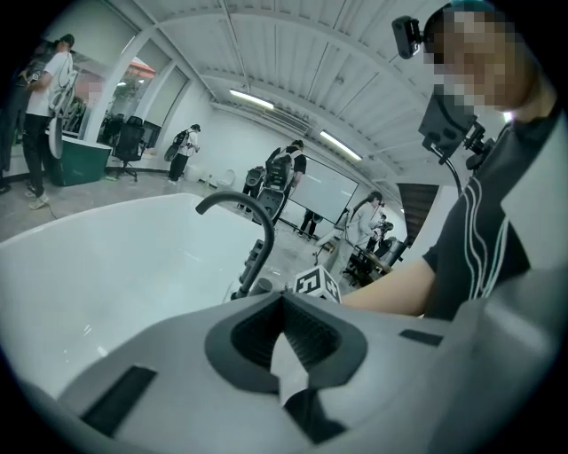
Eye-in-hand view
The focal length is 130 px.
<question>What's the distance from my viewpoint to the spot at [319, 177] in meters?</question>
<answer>2.41</answer>
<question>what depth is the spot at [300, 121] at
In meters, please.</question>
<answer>2.97</answer>
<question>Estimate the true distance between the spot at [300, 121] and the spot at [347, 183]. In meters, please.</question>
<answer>2.18</answer>
